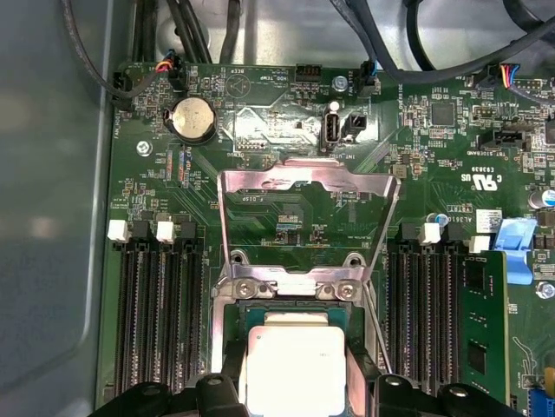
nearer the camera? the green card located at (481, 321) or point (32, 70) Point (32, 70) is closer.
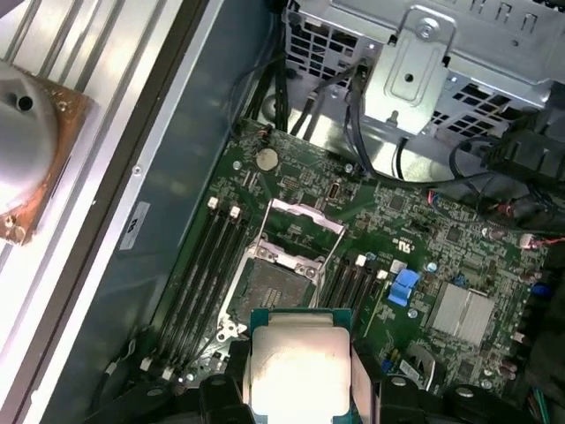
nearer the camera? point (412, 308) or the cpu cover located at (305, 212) The cpu cover located at (305, 212) is closer.
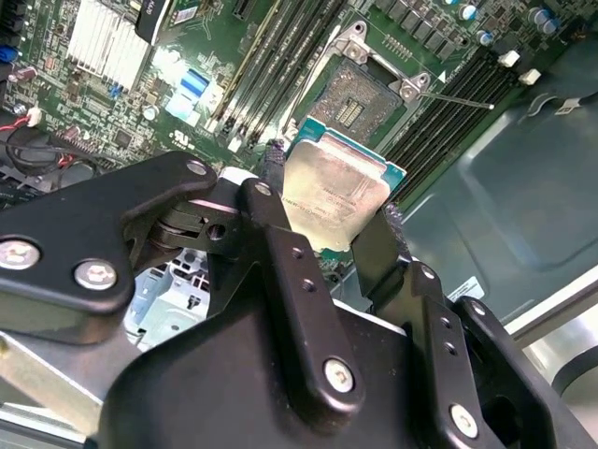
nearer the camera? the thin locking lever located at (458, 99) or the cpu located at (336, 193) The cpu is closer.
